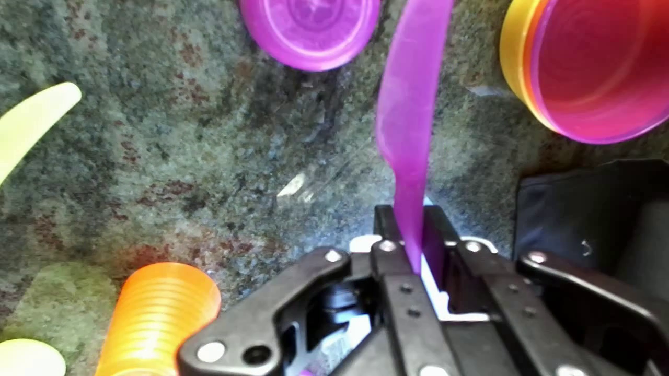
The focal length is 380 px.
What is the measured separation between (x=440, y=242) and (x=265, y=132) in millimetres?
167

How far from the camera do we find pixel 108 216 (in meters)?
0.277

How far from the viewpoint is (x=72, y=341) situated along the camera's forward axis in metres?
0.321

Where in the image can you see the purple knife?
[407,105]

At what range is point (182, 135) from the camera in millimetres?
259

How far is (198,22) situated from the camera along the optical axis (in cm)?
23.1

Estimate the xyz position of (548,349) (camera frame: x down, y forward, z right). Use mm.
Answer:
(31, 75, 41)

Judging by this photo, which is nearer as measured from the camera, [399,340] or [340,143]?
[399,340]

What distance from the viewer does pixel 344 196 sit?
299 millimetres

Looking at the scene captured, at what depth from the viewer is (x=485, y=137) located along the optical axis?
0.967ft

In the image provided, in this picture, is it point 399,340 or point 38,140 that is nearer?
point 399,340

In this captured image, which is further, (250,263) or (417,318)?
(250,263)

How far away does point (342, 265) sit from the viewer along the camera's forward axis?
0.116 m

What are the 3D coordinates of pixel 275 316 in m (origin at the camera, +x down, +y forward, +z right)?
(0.031, 0.094, -0.015)

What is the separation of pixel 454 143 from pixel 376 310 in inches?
8.20

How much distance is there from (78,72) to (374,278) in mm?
228

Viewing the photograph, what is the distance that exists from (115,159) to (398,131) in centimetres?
20.5

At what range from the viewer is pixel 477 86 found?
0.276 meters
